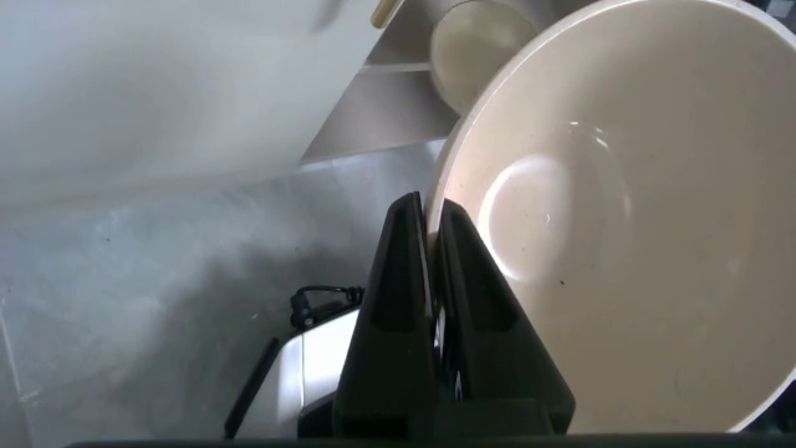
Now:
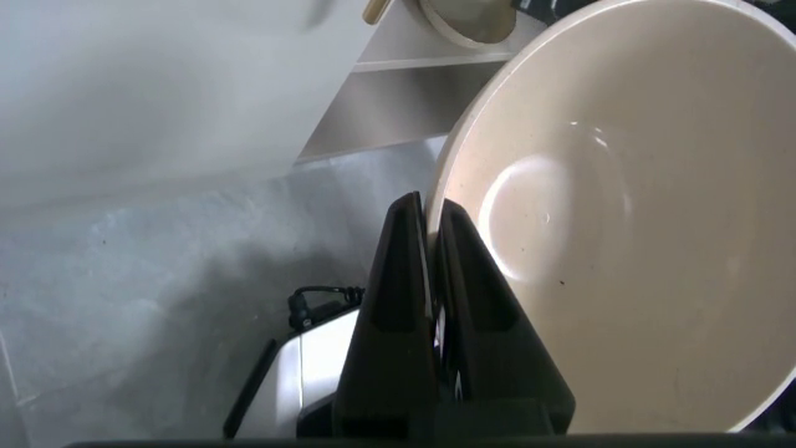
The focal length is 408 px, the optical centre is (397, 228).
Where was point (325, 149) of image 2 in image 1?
[327, 151]
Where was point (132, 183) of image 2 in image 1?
[137, 182]
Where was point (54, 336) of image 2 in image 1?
[56, 333]
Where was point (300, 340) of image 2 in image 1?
[301, 339]
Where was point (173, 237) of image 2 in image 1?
[176, 235]
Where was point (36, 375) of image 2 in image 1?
[39, 371]
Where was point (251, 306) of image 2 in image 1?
[253, 305]
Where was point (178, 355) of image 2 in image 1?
[179, 353]
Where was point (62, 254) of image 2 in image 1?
[66, 251]
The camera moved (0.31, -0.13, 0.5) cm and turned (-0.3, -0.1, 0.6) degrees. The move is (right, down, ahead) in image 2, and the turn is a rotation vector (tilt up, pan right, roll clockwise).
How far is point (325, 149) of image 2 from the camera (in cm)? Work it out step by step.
Same point in image 1: (327, 151)
Lens distortion: small
With the camera's turn undone = (327, 151) rotated by (0.3, 0.1, -0.6) degrees = (327, 150)
Disparity in x = 327 − 325 = 2 px, too small to triangulate
Estimated depth ≈ 72.3 cm
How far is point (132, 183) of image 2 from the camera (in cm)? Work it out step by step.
Same point in image 1: (137, 182)
Lens distortion: small
With the camera's turn undone = (137, 182) rotated by (0.3, 0.1, -0.6) degrees = (137, 183)
Disparity in x = 137 − 132 = 5 px, too small to triangulate
Estimated depth ≈ 49.1 cm
